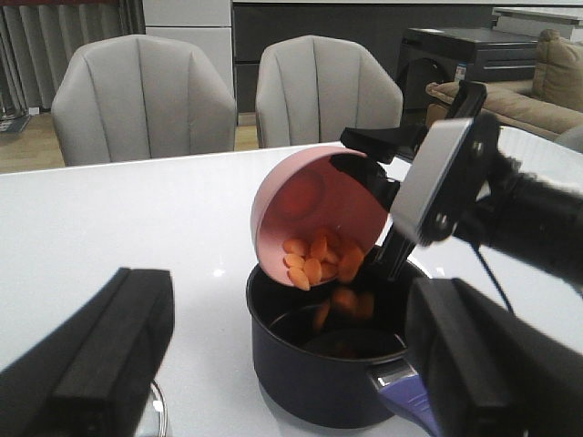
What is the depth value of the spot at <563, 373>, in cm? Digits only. 6
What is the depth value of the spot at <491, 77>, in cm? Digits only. 184
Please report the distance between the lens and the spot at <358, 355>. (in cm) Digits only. 43
